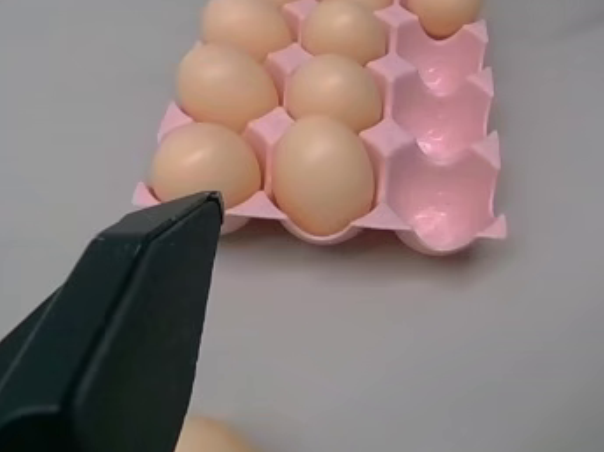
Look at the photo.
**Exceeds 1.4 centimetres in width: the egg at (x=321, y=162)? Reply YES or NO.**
YES

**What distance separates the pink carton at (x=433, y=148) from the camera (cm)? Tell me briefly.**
Maybe 28.6 centimetres.

